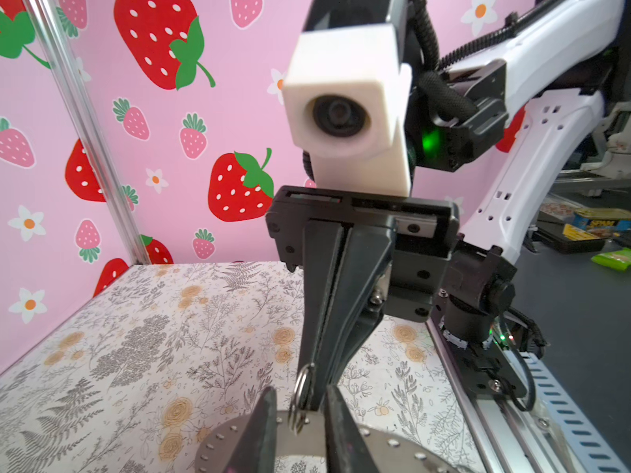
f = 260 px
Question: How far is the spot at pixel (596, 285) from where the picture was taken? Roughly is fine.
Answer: 20 in

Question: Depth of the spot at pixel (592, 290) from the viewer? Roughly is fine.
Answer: 20 in

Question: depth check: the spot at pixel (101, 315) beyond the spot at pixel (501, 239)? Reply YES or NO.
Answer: YES

